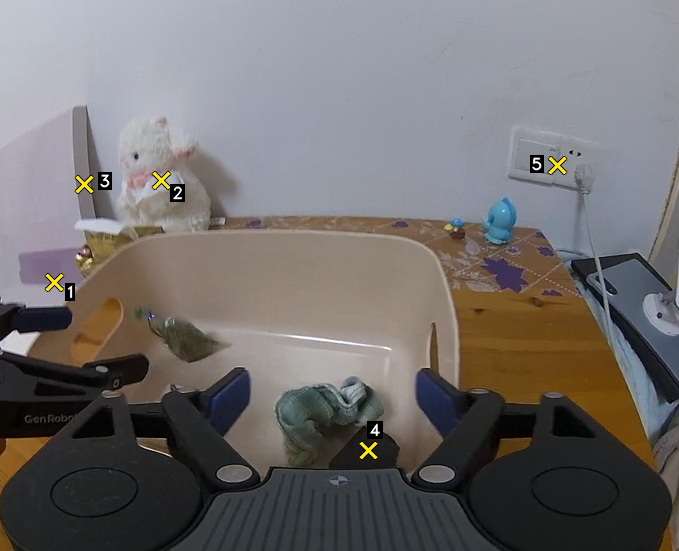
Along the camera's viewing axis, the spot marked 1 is 0.62 m out.
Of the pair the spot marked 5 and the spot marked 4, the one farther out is the spot marked 5.
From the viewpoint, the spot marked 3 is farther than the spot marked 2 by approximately 0.08 m.
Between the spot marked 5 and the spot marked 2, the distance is 0.63 m.
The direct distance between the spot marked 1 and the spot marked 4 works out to 0.82 m.
